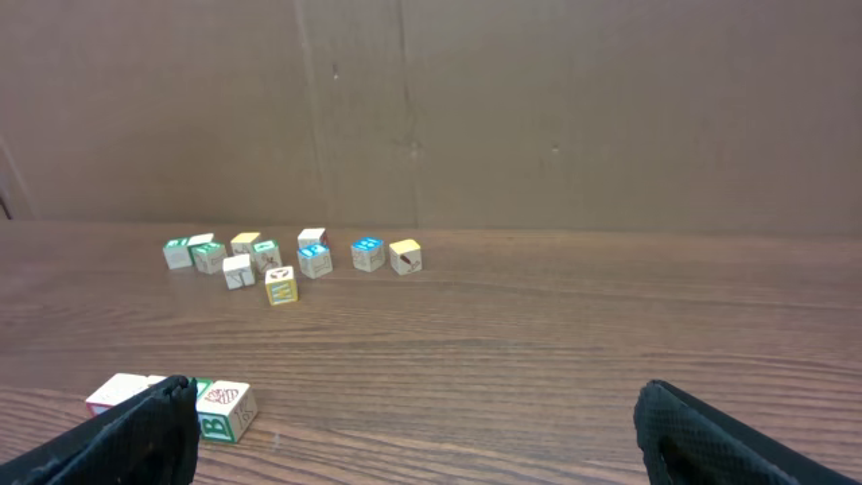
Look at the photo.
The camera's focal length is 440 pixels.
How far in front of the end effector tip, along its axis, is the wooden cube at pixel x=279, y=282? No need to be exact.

34 centimeters

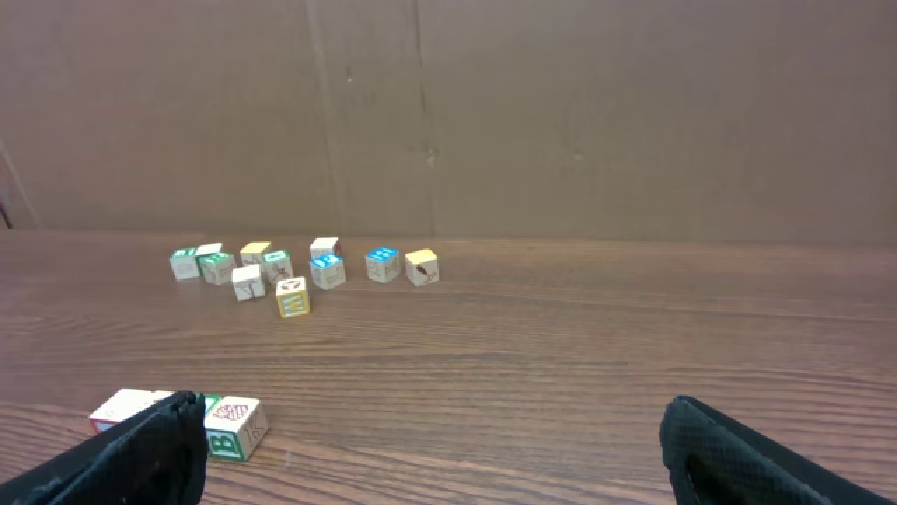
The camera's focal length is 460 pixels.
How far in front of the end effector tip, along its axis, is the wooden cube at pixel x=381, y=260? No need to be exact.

41 centimeters

